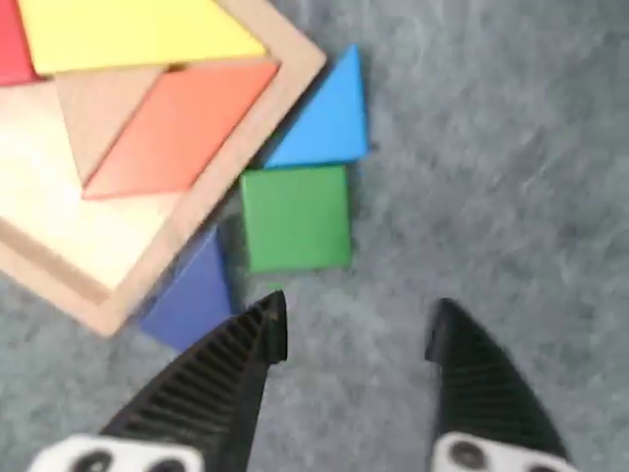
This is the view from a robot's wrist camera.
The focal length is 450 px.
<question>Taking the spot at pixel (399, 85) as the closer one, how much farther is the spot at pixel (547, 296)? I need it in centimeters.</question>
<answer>2.4 centimeters</answer>
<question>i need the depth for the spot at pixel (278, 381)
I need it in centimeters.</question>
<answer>17.6 centimeters</answer>
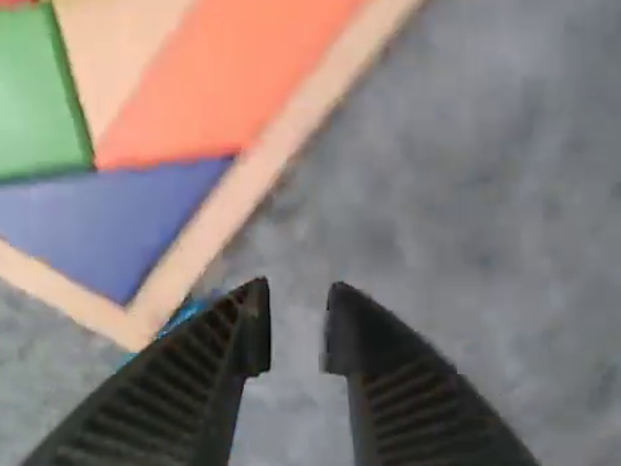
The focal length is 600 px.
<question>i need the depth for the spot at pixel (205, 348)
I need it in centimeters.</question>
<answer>10.3 centimeters</answer>
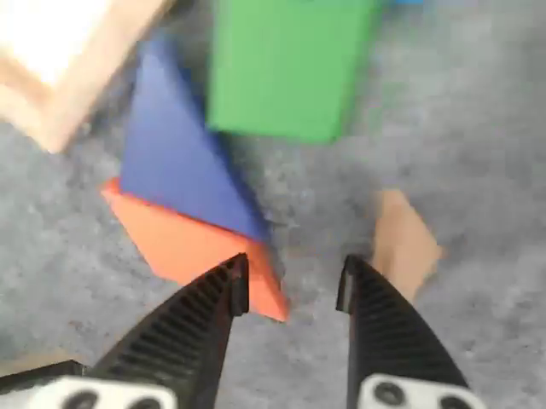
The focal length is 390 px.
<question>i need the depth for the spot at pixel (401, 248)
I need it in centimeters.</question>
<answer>12.5 centimeters</answer>
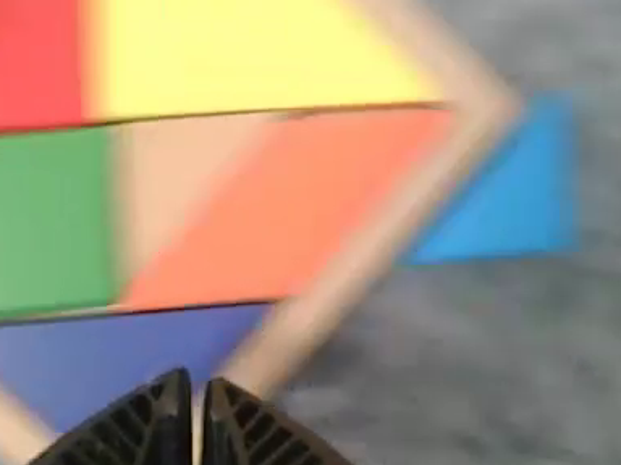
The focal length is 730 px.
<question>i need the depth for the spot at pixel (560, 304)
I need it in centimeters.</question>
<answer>16.7 centimeters</answer>
